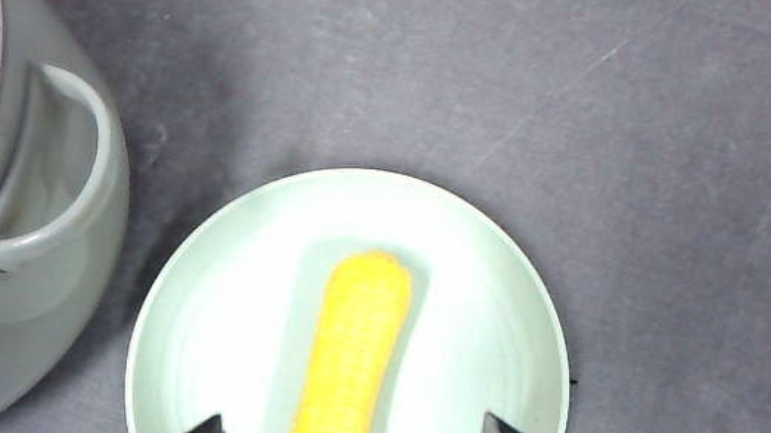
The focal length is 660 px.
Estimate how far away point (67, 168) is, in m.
0.25
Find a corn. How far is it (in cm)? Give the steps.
Position in the image: (367, 290)
Edges: (303, 390), (372, 411)
Apparent size = sqrt((372 - 303)^2 + (411 - 390)^2) = 72 px
True size ≈ 3.1 cm
Depth = focal length * true size / apparent size = 660 * 3.1 / 72 = 28.4 cm
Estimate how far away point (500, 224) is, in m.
0.34
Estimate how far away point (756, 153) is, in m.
0.35
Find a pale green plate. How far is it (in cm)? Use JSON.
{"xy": [220, 345], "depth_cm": 32.9}
